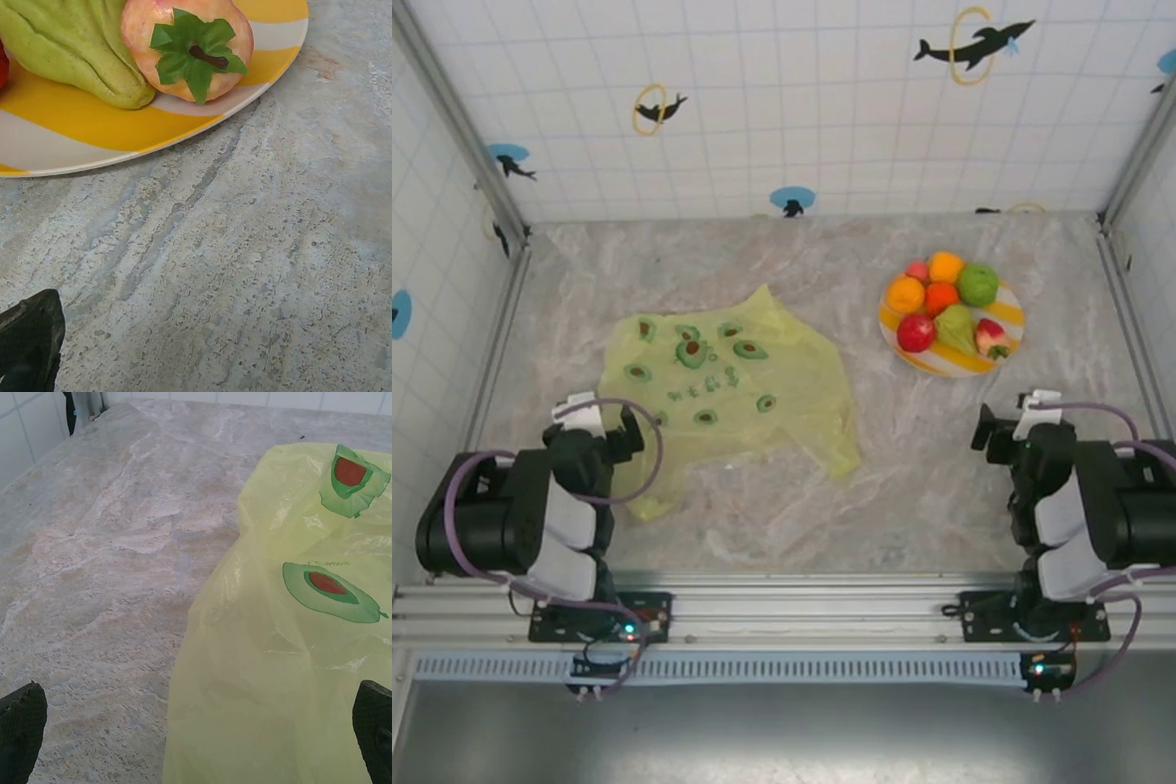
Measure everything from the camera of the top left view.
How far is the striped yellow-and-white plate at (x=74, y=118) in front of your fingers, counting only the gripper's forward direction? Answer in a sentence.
The forward distance from the fingertips along the approach axis to the striped yellow-and-white plate at (x=74, y=118) is 11.0 centimeters.
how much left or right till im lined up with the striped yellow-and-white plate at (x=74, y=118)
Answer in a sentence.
Taken left-right from the claw, the striped yellow-and-white plate at (x=74, y=118) is located 8.8 centimeters to the left.
